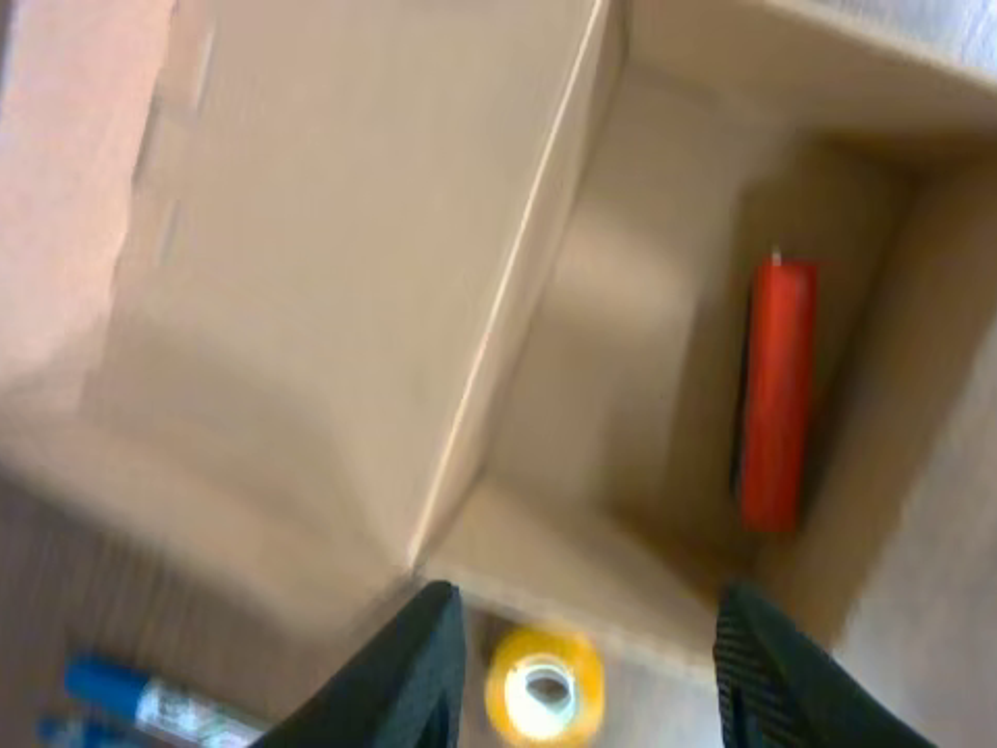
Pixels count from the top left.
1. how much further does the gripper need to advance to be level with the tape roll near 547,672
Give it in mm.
Roughly 145 millimeters
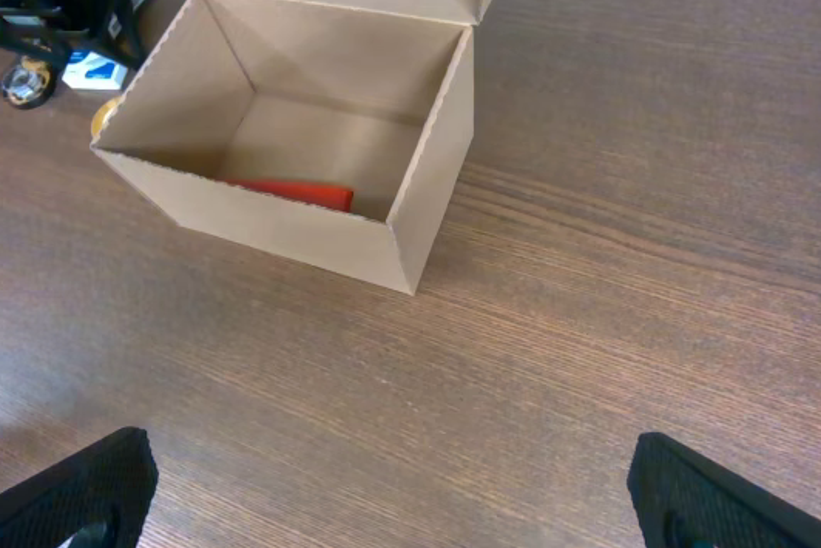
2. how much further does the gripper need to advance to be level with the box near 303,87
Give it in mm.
Roughly 354 millimeters
